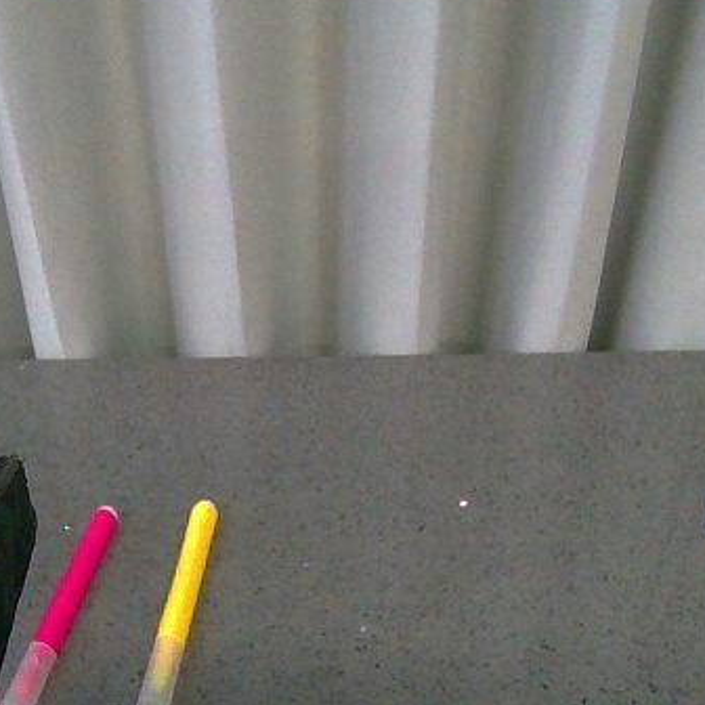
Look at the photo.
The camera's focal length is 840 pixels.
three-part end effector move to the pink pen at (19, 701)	Left: 5.4 in / down: 11.4 in / forward: 6.5 in.
